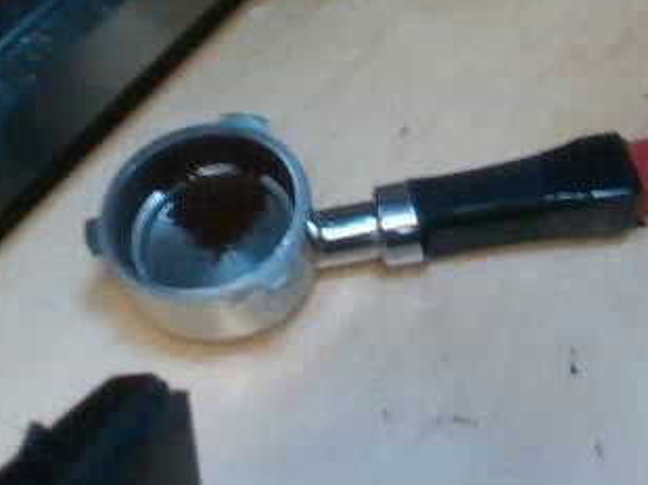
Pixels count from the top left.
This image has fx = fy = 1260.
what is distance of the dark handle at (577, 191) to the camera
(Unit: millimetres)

394

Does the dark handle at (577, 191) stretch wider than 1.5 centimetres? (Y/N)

Y

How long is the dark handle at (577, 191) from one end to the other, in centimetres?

7

